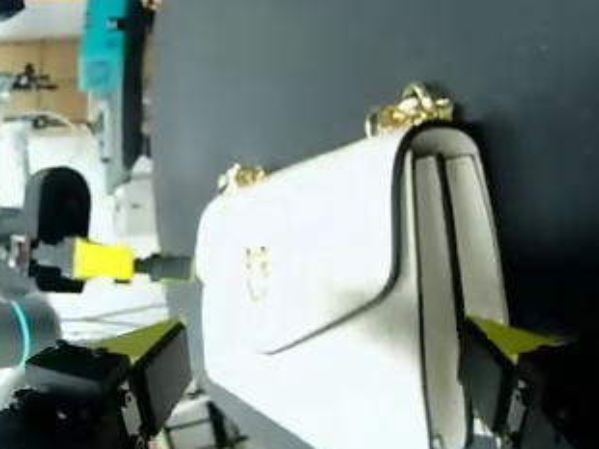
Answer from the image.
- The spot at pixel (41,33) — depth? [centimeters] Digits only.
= 266.2
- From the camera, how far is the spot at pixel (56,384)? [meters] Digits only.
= 0.069
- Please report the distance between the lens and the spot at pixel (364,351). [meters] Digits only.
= 0.140
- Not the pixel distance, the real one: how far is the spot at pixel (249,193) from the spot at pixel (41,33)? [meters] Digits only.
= 3.599
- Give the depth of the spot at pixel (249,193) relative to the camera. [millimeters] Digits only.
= 223
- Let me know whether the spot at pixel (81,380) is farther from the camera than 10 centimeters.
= No
